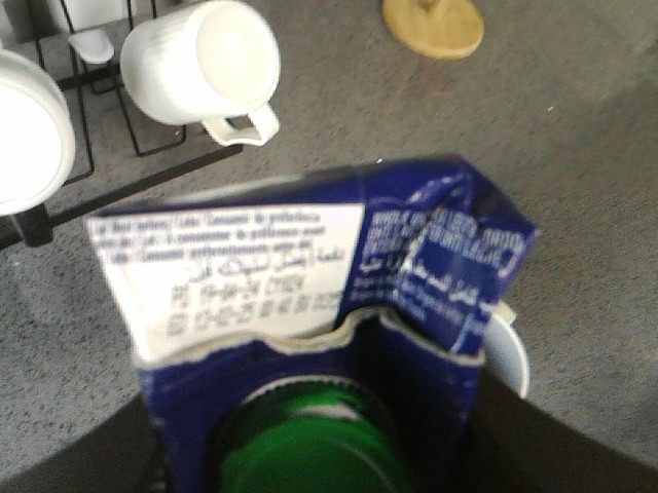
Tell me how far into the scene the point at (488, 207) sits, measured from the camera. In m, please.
About 0.069 metres.
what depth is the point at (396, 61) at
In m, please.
About 0.587 metres.
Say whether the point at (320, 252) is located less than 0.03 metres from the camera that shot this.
No.
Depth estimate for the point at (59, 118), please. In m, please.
About 0.292 metres.
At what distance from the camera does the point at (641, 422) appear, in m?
About 0.442 metres.
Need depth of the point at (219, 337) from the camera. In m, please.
About 0.070 metres.
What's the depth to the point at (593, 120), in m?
About 0.604 metres.
